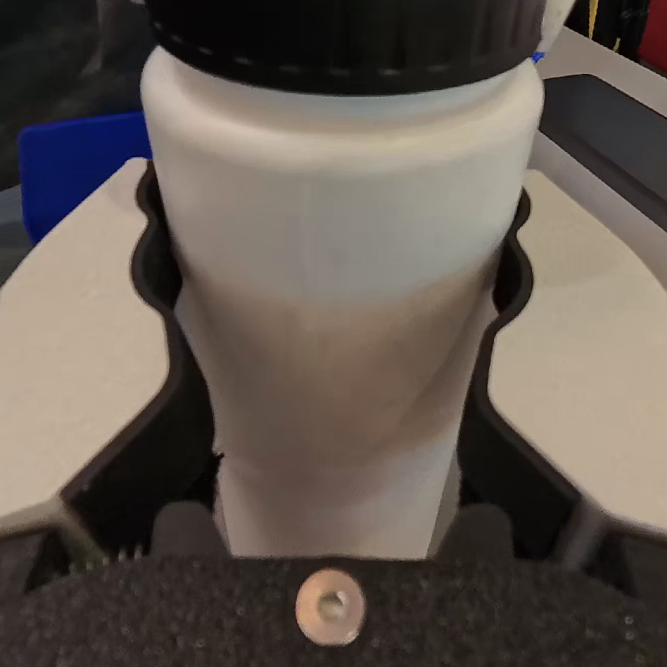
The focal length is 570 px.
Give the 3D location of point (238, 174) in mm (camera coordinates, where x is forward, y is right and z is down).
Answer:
(77, -13, -23)

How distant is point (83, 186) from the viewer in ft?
0.888

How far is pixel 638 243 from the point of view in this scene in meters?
0.344

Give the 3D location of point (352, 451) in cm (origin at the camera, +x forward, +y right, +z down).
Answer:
(12.4, 0.4, 2.2)

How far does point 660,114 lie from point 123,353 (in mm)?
531

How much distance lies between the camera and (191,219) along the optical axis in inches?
3.59

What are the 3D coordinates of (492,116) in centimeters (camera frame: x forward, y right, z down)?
(7.6, 2.3, -3.1)

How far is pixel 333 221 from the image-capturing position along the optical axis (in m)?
0.080

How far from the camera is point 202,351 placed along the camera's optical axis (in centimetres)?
12.0

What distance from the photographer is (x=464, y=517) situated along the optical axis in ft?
0.212

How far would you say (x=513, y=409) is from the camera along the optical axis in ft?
0.245

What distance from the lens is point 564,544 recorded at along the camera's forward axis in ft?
0.234

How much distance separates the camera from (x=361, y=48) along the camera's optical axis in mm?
63
